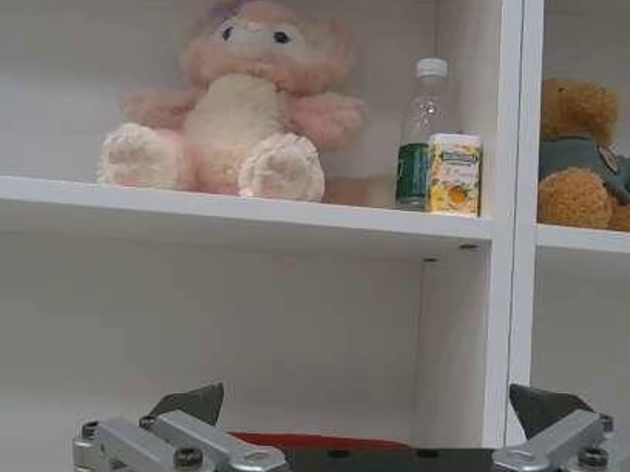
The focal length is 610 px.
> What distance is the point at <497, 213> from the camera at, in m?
0.499
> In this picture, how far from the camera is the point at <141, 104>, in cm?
62.4
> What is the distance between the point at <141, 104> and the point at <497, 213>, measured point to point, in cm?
37.0
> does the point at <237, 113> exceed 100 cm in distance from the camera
No
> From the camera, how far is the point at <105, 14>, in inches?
29.1
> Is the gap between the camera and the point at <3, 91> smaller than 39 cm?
No
